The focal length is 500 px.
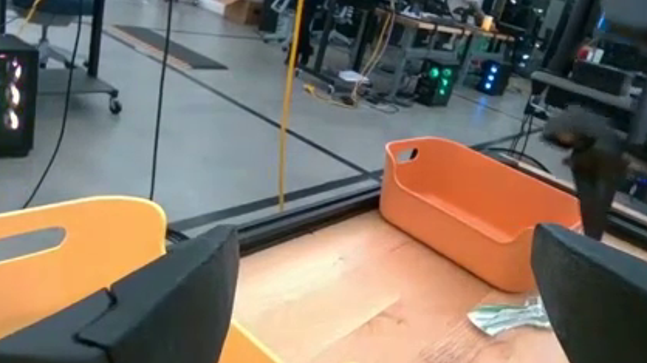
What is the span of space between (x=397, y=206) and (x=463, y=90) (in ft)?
15.60

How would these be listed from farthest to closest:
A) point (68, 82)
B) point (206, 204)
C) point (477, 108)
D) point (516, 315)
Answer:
point (477, 108) → point (68, 82) → point (206, 204) → point (516, 315)

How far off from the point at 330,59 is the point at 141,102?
183.6 centimetres

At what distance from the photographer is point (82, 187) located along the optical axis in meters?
1.81

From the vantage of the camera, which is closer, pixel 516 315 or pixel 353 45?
pixel 516 315

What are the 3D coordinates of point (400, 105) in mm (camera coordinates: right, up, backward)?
(604, 599, -3910)

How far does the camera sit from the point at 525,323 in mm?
425

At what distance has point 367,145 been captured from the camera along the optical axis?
2901 mm

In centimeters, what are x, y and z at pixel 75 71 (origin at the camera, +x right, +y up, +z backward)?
(-127.0, 56.4, -255.9)

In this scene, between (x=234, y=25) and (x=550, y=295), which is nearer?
(x=550, y=295)

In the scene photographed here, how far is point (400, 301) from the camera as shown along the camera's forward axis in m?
0.41

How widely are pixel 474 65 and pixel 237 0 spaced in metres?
2.33

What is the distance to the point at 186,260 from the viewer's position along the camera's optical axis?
87 millimetres

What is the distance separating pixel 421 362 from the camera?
353 mm

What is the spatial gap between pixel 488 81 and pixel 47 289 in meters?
4.33

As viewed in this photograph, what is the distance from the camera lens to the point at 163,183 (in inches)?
77.05

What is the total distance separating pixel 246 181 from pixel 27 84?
890 mm

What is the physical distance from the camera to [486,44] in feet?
13.67

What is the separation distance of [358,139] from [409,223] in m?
2.47

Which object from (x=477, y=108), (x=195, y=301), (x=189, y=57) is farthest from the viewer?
(x=477, y=108)

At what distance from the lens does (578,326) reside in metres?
0.09

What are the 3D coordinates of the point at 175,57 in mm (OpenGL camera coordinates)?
(-1077, 905, -3637)

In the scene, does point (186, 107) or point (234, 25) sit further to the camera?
point (234, 25)
